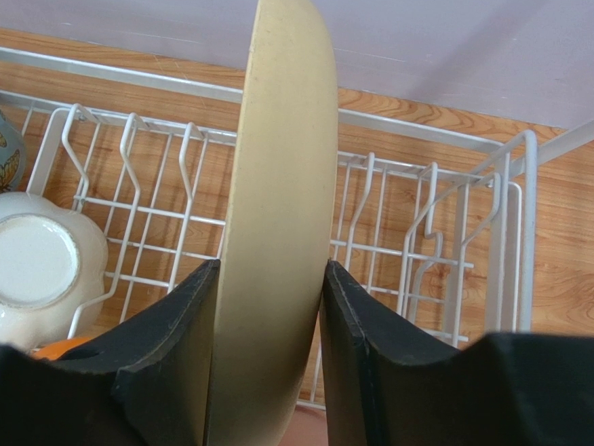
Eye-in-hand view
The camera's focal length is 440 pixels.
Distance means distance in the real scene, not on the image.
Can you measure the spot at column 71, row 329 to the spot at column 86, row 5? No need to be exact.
0.25 metres

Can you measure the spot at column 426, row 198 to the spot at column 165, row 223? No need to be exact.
0.21 metres

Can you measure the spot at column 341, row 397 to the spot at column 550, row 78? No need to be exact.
0.34 metres

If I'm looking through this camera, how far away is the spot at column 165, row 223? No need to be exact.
0.34 metres

